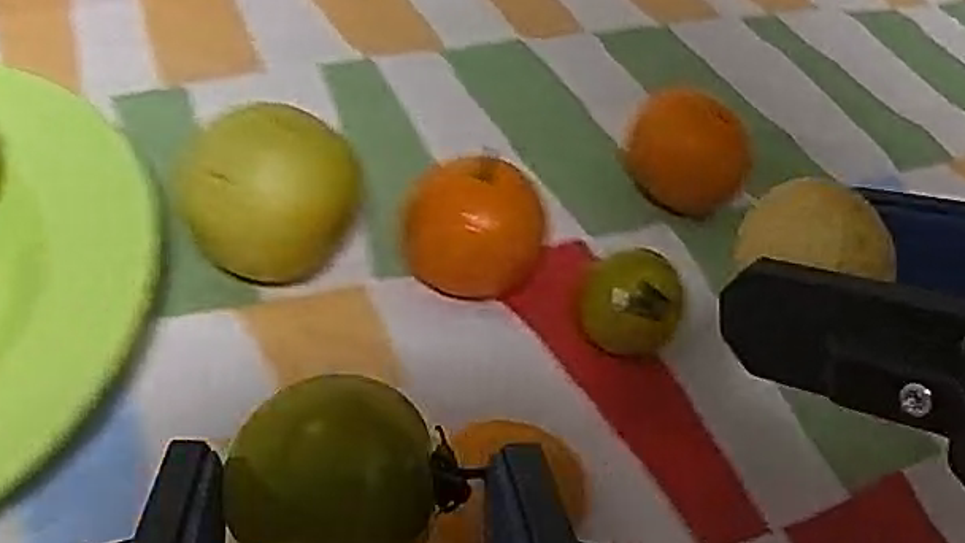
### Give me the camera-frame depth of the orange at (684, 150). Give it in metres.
0.289 metres.

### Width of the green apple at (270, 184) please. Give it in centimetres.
4.8 centimetres.

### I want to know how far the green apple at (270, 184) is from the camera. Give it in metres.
0.251 metres.

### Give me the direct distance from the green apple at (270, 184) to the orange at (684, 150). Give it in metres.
0.130 metres.

